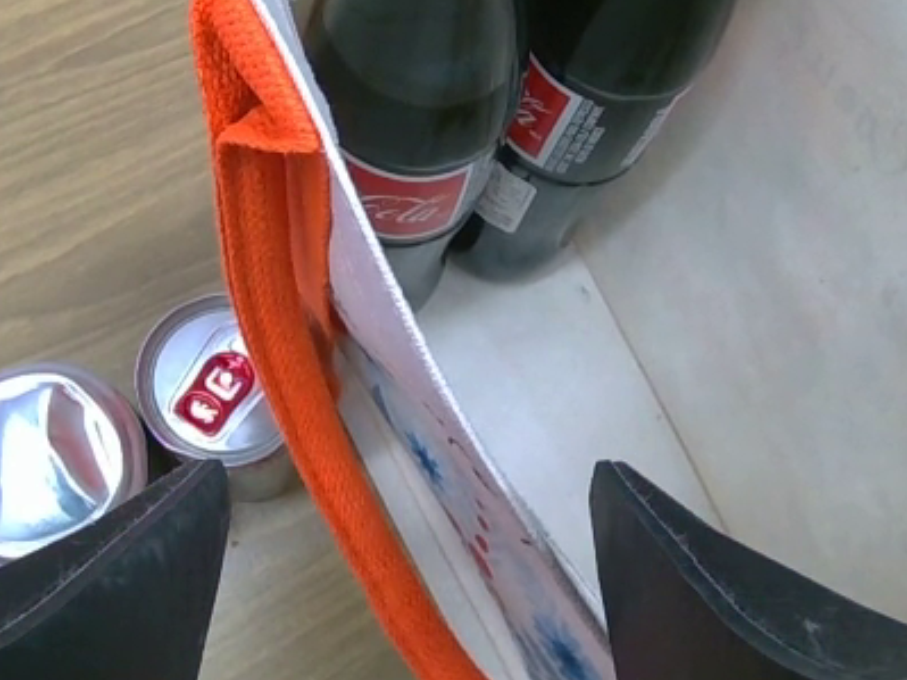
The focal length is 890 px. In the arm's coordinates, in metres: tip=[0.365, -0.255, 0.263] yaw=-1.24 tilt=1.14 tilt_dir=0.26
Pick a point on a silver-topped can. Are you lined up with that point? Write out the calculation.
Silver-topped can: pixel (37, 455)
Where the gripper would land if lowered straight down: (366, 527)
Gap right in the picture ≈ -0.085 m
Gap up in the picture ≈ 0.018 m
Picture right, in the arm's axes = (cos(yaw), sin(yaw)) = (cos(-1.24), sin(-1.24)) = (0.325, -0.946)
Picture up, in the arm's axes = (-sin(yaw), cos(yaw)) = (0.946, 0.325)
Move = gap right · picture right + gap up · picture up = -0.085 · (0.325, -0.946) + 0.018 · (0.946, 0.325) = (-0.011, 0.086) m
Target = tip + move = (0.365, -0.255) + (-0.011, 0.086) = (0.354, -0.169) m
Distance to move = √((-0.011)² + 0.086²) = 0.087 m
Lined up (within 0.02 m)? 0.087 ≥ 0.02, so no
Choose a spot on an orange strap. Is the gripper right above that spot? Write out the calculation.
Orange strap: pixel (273, 210)
Where the gripper would land if lowered straight down: (366, 527)
Gap right in the picture ≈ -0.025 m
Gap up in the picture ≈ 0.056 m
Picture right, in the arm's axes = (cos(yaw), sin(yaw)) = (cos(-1.24), sin(-1.24)) = (0.325, -0.946)
Picture up, in the arm's axes = (-sin(yaw), cos(yaw)) = (0.946, 0.325)
Move = gap right · picture right + gap up · picture up = -0.025 · (0.325, -0.946) + 0.056 · (0.946, 0.325) = (0.045, 0.042) m
Target = tip + move = (0.365, -0.255) + (0.045, 0.042) = (0.410, -0.213) m
Distance to move = √(0.045² + 0.042²) = 0.062 m
Lined up (within 0.02 m)? 0.062 ≥ 0.02, so no
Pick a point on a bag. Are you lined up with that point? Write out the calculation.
Bag: pixel (855, 314)
Where the gripper would land if lowered straight down: (366, 527)
Gap right in the picture ≈ 0.161 m
Gap up in the picture ≈ 0.073 m
Picture right, in the arm's axes = (cos(yaw), sin(yaw)) = (cos(-1.24), sin(-1.24)) = (0.325, -0.946)
Picture up, in the arm's axes = (-sin(yaw), cos(yaw)) = (0.946, 0.325)
Move = gap right · picture right + gap up · picture up = 0.161 · (0.325, -0.946) + 0.073 · (0.946, 0.325) = (0.121, -0.129) m
Target = tip + move = (0.365, -0.255) + (0.121, -0.129) = (0.486, -0.384) m
Distance to move = √(0.121² + (-0.129)²) = 0.177 m
Lined up (within 0.02 m)? 0.177 ≥ 0.02, so no
